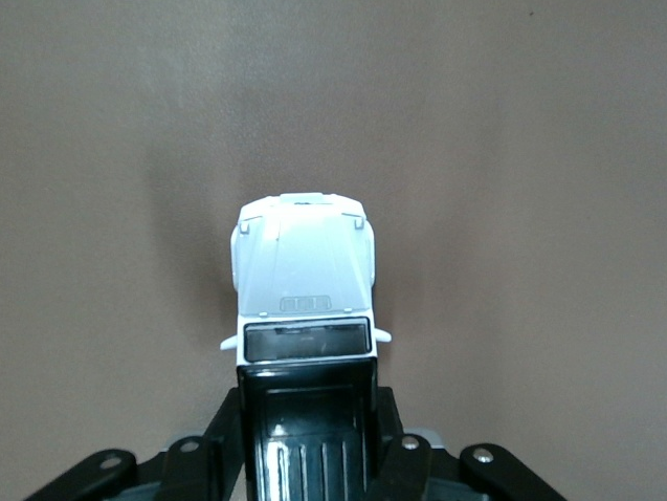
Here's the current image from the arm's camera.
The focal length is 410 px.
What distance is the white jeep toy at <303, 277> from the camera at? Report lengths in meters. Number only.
0.136
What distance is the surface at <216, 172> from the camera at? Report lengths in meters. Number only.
0.162
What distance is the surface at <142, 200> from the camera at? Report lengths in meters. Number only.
0.160
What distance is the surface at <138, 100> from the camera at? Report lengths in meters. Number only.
0.156
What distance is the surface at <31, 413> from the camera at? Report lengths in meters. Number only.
0.166
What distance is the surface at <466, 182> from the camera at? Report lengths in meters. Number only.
0.170
